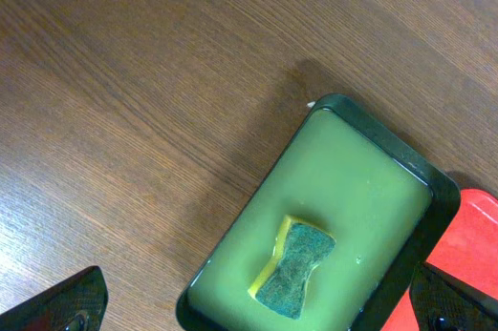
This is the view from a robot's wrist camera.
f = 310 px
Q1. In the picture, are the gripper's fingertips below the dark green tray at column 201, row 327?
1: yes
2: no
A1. 2

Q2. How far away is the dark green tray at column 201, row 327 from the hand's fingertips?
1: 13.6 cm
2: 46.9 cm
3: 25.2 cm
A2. 3

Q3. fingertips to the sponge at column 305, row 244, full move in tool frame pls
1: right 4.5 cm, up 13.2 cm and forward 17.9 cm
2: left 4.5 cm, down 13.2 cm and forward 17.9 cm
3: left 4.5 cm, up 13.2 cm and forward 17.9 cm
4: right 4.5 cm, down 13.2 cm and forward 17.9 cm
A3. 4

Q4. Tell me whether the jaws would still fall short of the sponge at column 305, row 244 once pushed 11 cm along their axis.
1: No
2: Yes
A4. 2

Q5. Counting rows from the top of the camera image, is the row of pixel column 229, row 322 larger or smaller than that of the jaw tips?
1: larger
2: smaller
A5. 1

